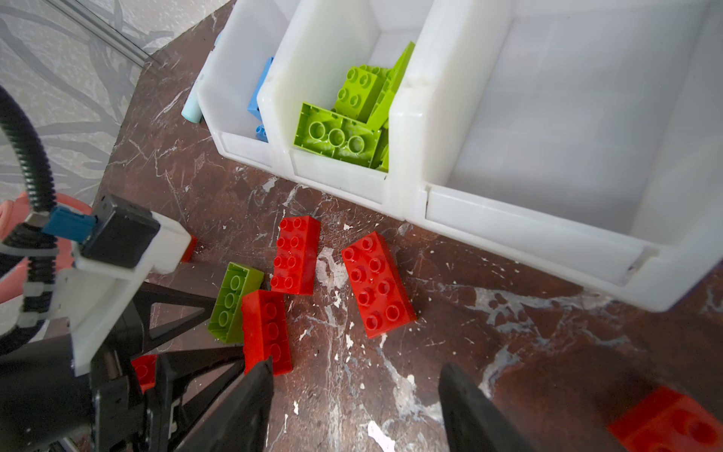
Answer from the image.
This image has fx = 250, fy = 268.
**Question:** Which side edge of the frame is the containers at pixel column 548, row 117 closest to: left or right?
**Answer:** Right.

**Question:** Is it true that the part of the containers at pixel column 548, row 117 is anywhere but the left half of the image?
**Answer:** Yes.

